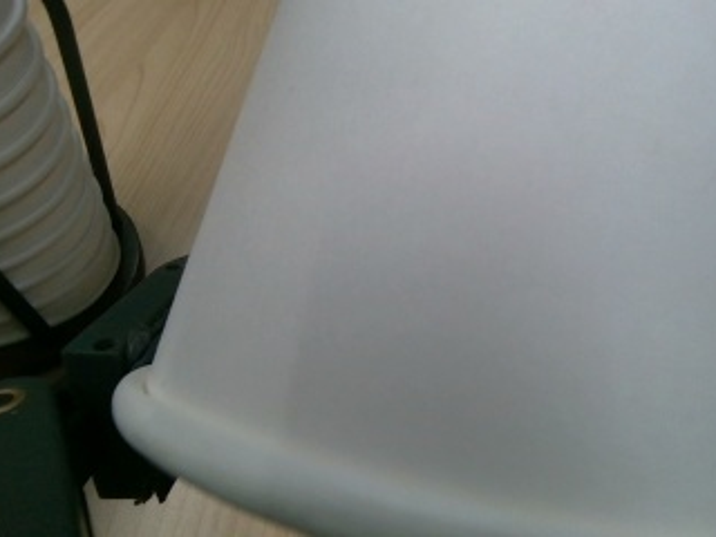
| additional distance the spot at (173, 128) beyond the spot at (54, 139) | 14.3cm. |
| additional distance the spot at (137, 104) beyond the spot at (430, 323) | 26.0cm. |
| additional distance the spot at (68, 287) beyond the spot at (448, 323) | 13.8cm. |
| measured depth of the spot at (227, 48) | 37.7cm. |
